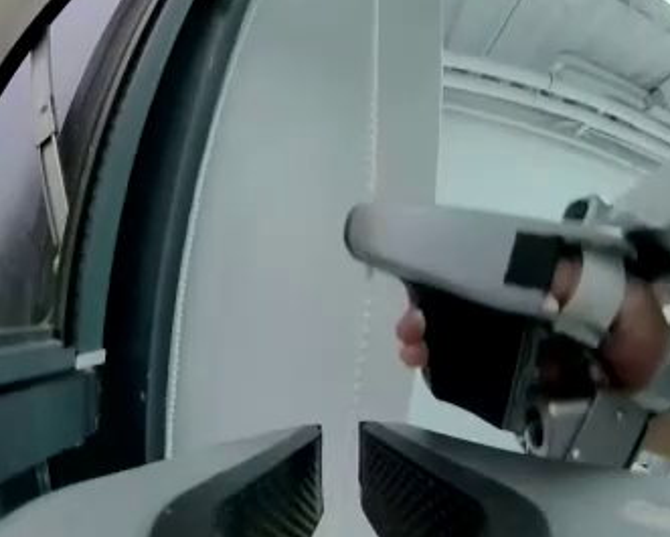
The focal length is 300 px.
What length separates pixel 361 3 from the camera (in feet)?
0.967

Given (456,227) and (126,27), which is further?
(126,27)

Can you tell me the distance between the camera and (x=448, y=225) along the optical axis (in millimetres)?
96

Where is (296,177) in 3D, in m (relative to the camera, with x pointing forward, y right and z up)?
(0.275, -0.035, 0.084)

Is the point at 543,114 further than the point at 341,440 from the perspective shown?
Yes

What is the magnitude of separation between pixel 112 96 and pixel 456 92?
1.961 meters

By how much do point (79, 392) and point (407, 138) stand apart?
36.8 cm

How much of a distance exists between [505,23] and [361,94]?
74.85 inches

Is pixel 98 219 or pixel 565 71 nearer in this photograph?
pixel 98 219

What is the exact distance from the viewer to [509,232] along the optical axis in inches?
3.50

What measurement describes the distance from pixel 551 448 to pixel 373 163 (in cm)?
25.1

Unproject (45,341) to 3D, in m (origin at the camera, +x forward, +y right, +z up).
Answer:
(0.161, -0.203, -0.049)

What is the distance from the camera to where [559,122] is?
1.709m

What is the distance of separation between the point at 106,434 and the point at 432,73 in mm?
480

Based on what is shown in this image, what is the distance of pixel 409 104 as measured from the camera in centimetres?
28.0

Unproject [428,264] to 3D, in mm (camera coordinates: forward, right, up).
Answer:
(97, 30, 1)

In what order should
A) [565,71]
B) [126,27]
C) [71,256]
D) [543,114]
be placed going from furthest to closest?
[543,114] → [565,71] → [126,27] → [71,256]

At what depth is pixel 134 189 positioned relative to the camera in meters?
0.236

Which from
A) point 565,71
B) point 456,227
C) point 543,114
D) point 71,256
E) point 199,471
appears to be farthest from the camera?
point 543,114

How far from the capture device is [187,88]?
0.808ft

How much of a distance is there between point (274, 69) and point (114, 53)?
177 mm

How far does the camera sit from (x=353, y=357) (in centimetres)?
25.7

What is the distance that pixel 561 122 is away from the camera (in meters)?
1.707
